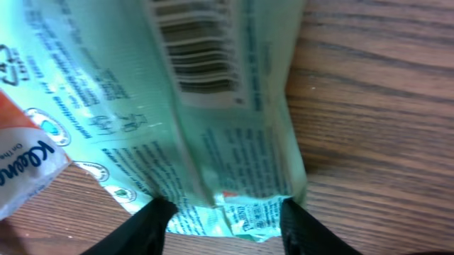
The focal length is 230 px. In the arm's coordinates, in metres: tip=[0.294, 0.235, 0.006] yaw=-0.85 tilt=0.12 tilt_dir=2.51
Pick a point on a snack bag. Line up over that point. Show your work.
Snack bag: pixel (33, 159)
Going straight down, the gripper lands at: (224, 210)
Offset right in the picture: about -0.080 m
Offset up in the picture: about 0.018 m
Picture right, in the arm's axes = (cos(yaw), sin(yaw)) = (cos(-0.85), sin(-0.85)) = (0.660, -0.751)
Picture up, in the arm's axes = (-sin(yaw), cos(yaw)) = (0.751, 0.660)
Move = offset right * picture right + offset up * picture up = -0.080 * (0.660, -0.751) + 0.018 * (0.751, 0.660) = (-0.039, 0.072) m
Target = tip + move = (0.294, 0.235) + (-0.039, 0.072) = (0.255, 0.307) m
Length of the move = sqrt((-0.039)^2 + 0.072^2) = 0.082 m
Lined up already (within 0.02 m)? 0.082 >= 0.02, so no
